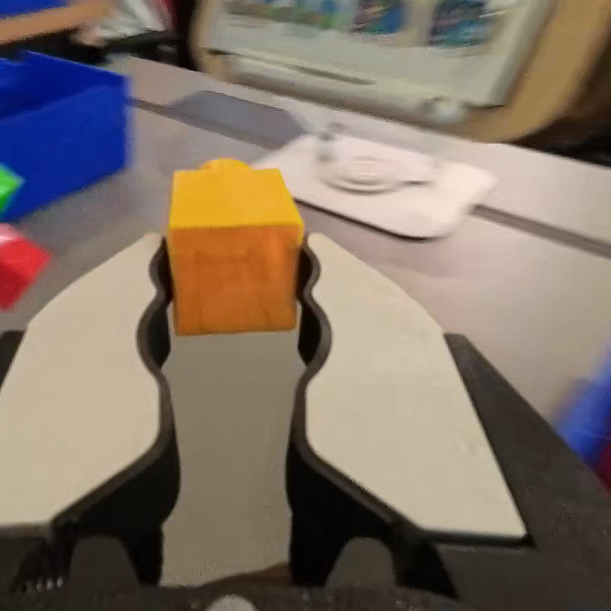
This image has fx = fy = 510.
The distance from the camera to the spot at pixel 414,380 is 8.7cm.
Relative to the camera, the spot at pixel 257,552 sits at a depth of 26.3cm.
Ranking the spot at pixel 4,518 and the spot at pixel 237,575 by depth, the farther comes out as the spot at pixel 237,575.
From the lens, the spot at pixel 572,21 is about 35.1cm away.
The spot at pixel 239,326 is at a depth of 12.7cm.
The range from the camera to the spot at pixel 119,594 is 5.1cm.
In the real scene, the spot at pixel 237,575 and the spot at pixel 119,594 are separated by 22.7cm, point to point.
